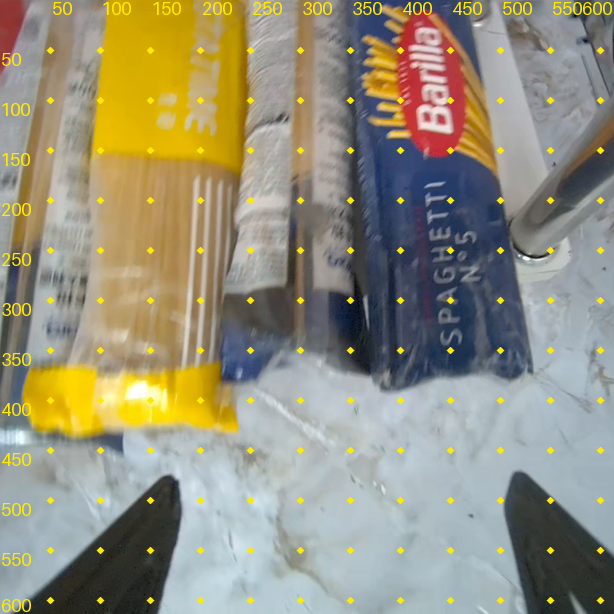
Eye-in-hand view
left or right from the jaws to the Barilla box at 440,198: Right
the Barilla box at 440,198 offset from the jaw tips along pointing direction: 10 centimeters
